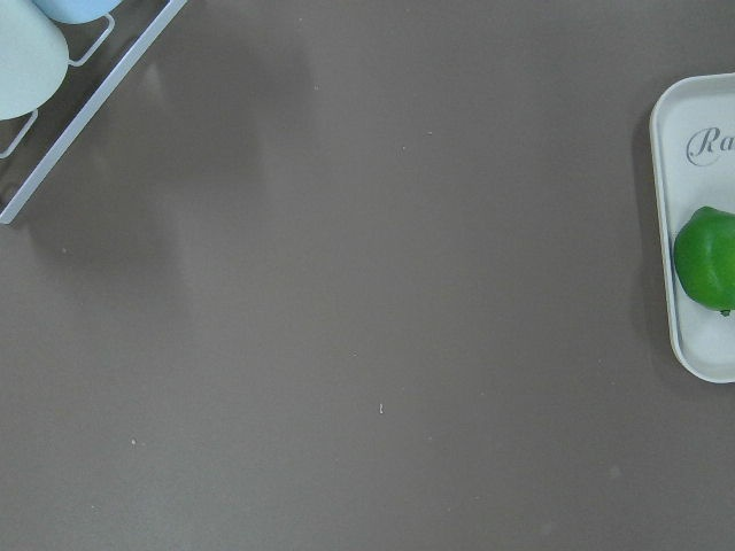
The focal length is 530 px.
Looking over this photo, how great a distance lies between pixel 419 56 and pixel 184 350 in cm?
27.8

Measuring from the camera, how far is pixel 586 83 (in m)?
0.392

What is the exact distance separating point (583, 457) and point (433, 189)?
0.744ft

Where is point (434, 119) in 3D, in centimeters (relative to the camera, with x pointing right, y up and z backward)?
(4.9, 11.7, -39.3)

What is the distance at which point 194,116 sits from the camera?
39.5 cm

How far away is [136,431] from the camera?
0.398 meters

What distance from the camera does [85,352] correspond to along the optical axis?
1.306 feet

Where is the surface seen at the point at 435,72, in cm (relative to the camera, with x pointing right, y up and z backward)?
(5.0, 15.1, -39.3)

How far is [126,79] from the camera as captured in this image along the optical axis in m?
0.396

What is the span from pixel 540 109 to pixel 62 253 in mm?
369

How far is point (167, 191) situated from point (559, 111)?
0.969 ft

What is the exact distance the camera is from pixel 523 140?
39.3 centimetres

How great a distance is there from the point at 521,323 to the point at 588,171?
0.122 metres

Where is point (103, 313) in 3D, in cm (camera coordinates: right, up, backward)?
(-19.7, -2.6, -39.8)

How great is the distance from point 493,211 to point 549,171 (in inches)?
1.99

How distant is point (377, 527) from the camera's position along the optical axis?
0.397 metres

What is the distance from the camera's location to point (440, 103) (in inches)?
15.47

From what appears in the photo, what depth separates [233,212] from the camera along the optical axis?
396 millimetres
